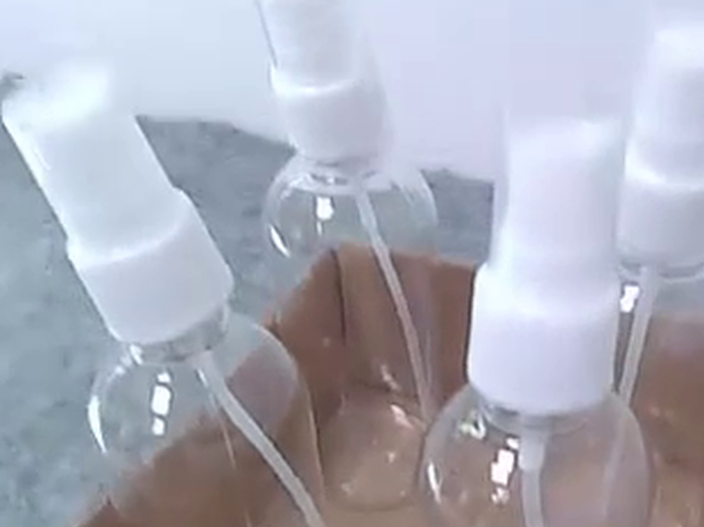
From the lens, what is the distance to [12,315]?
0.462 m

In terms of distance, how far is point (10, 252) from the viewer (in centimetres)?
50.3

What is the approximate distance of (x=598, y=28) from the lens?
462 mm

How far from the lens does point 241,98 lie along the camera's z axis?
1.933 ft

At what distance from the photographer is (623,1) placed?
45.0 cm

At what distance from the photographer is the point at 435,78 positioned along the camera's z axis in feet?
1.694

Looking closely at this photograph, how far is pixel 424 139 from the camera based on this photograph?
0.544 m
